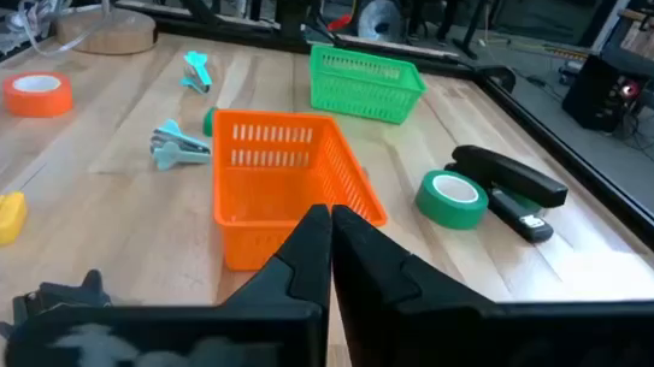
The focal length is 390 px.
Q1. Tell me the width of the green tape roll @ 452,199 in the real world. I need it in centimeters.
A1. 5.8 cm

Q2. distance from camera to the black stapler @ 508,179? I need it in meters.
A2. 0.376 m

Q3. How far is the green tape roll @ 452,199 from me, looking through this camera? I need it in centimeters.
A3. 34.9 cm

